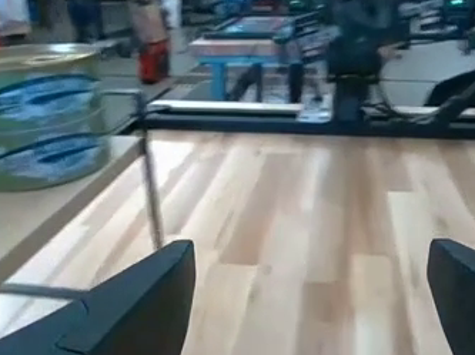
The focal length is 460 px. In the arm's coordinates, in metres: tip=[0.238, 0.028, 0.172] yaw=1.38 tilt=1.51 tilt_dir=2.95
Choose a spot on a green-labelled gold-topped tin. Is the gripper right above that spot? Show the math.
Green-labelled gold-topped tin: at (17, 87)
Spot straight below the gripper: below the picture
Gap right in the picture ≈ -0.134 m
Gap up in the picture ≈ 0.128 m
Picture right, in the arm's axes = (cos(yaw), sin(yaw)) = (cos(1.38), sin(1.38)) = (0.190, 0.982)
Picture up, in the arm's axes = (-sin(yaw), cos(yaw)) = (-0.982, 0.190)
Move = gap right × picture right + gap up × picture up = -0.134 × (0.190, 0.982) + 0.128 × (-0.982, 0.190) = (-0.151, -0.107) m
New position = tip + move = (0.238, 0.028) + (-0.151, -0.107) = (0.087, -0.079) m
Length of the move = √((-0.151)² + (-0.107)²) = 0.185 m
Lined up (within 0.02 m)? 0.185 ≥ 0.02, so no
